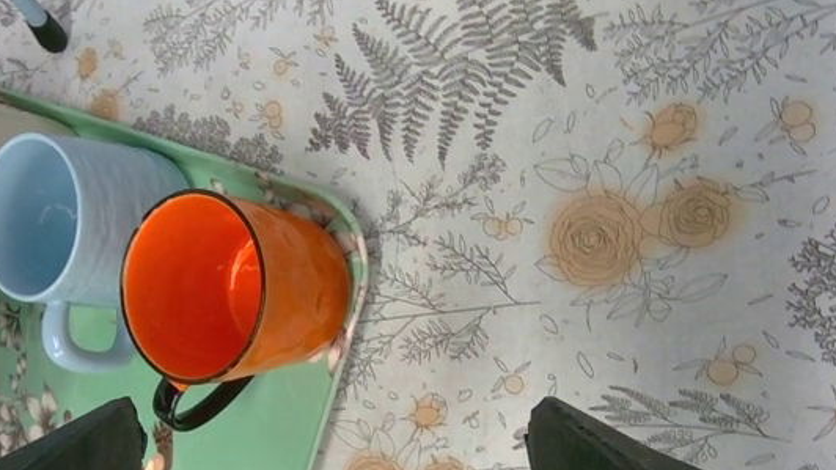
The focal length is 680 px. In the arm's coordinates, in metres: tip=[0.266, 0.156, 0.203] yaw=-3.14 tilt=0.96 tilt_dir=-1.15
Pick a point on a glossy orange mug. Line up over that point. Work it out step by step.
Glossy orange mug: at (234, 268)
Spot straight below the gripper: (552, 358)
Offset right in the picture ≈ -0.172 m
Offset up in the picture ≈ 0.047 m
Picture right, in the arm's axes = (cos(yaw), sin(yaw)) = (cos(-3.14), sin(-3.14)) = (-1.000, -0.002)
Picture up, in the arm's axes = (-sin(yaw), cos(yaw)) = (0.002, -1.000)
Move = offset right × picture right + offset up × picture up = -0.172 × (-1.000, -0.002) + 0.047 × (0.002, -1.000) = (0.172, -0.047) m
Goal = tip + move = (0.266, 0.156) + (0.172, -0.047) = (0.438, 0.109) m
Length of the move = √(0.172² + (-0.047)²) = 0.178 m
Lined up before moving (within 0.02 m)? 0.178 ≥ 0.02, so no
